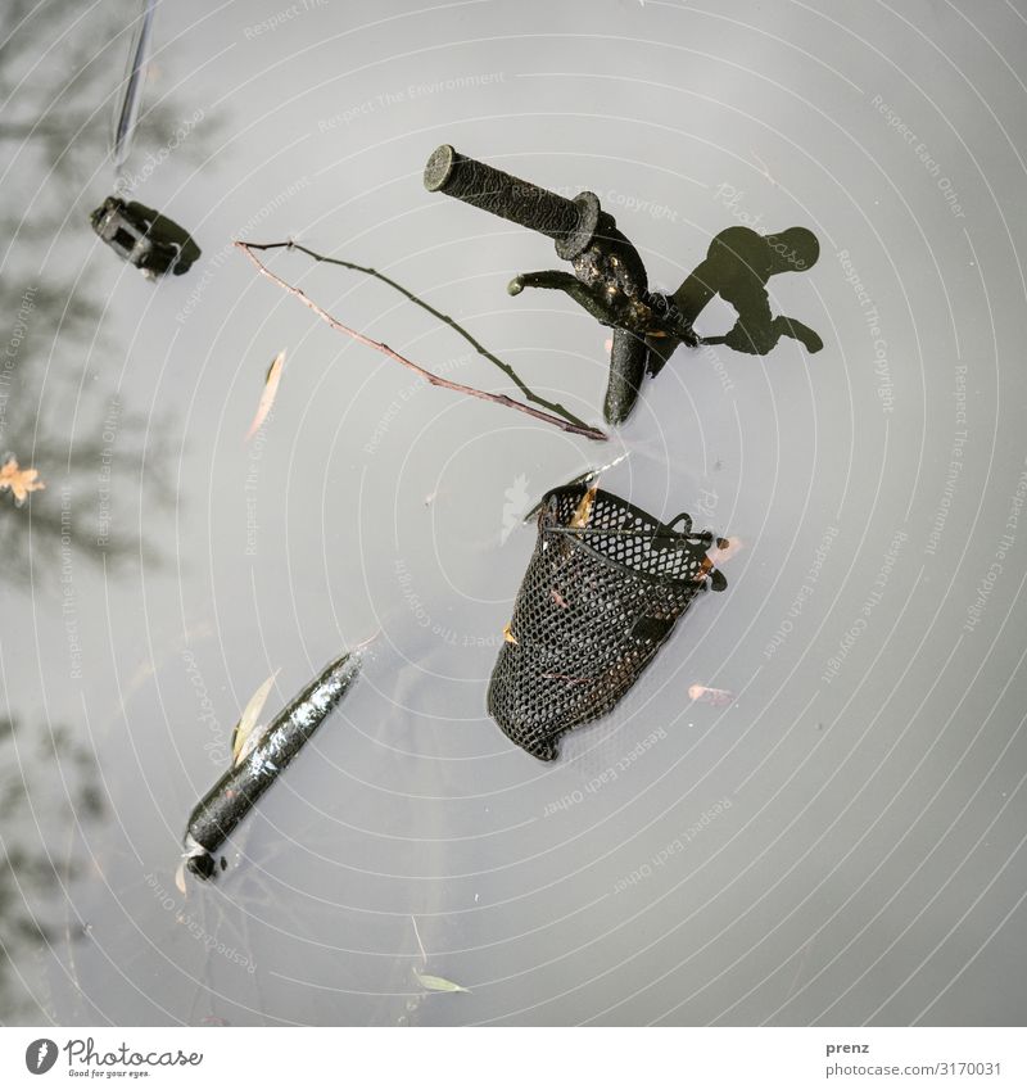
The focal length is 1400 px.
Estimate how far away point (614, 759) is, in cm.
104.7
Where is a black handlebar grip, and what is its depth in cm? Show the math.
Pixel: (515, 199)
Endpoints: (428, 163), (595, 233)
Span in pixels = sqrt((595 - 428)**2 + (233 - 163)**2) = 181 px
Physical span ~ 11.5 cm
Distance from the camera = focal length * physical span / span in pixels = 1400 * 11.5 / 181 = 89.0 cm
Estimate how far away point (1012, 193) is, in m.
1.038
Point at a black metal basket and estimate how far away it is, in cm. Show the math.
Pixel: (591, 613)
Endpoints: (511, 738), (652, 518)
Span in pixels = sqrt((652 - 511)**2 + (738 - 518)**2) = 261 px
Physical span ~ 19.0 cm
Distance from the camera = focal length * physical span / span in pixels = 1400 * 19.0 / 261 = 101.9 cm
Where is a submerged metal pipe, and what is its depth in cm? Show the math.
Pixel: (265, 764)
Endpoints: (188, 864), (357, 651)
Span in pixels = sqrt((357 - 188)**2 + (864 - 651)**2) = 272 px
Physical span ~ 20.8 cm
Distance from the camera = focal length * physical span / span in pixels = 1400 * 20.8 / 272 = 107.1 cm
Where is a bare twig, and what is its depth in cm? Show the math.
Pixel: (417, 366)
Endpoints: (235, 243), (605, 438)
Span in pixels = sqrt((605 - 235)**2 + (438 - 243)**2) = 418 px
Physical span ~ 31.3 cm
Distance from the camera = focal length * physical span / span in pixels = 1400 * 31.3 / 418 = 104.8 cm
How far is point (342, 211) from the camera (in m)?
1.090
